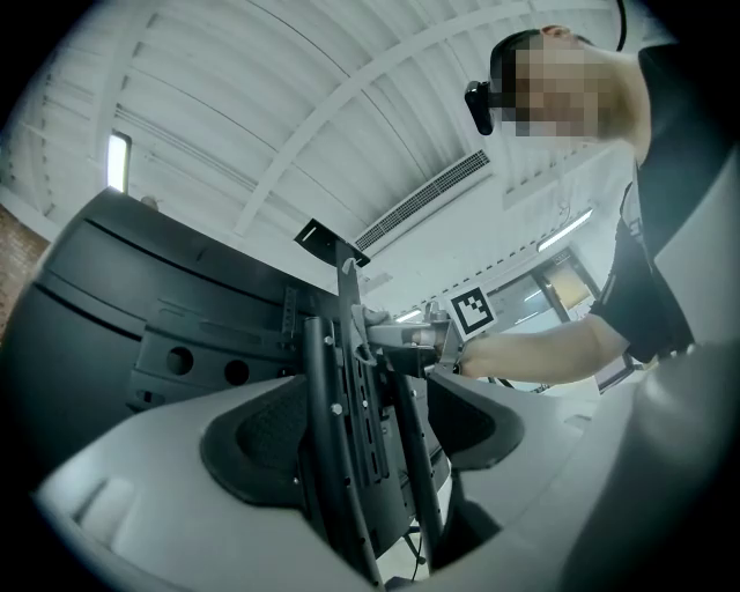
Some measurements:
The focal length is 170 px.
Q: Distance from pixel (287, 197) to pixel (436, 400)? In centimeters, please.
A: around 173.2 cm
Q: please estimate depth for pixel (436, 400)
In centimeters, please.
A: around 7.5 cm
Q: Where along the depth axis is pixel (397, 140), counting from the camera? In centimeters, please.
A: around 111.0 cm
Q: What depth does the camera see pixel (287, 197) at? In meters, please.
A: around 1.346 m
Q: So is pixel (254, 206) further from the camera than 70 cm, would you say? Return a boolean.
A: true
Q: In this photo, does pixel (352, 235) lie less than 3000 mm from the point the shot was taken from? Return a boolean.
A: true
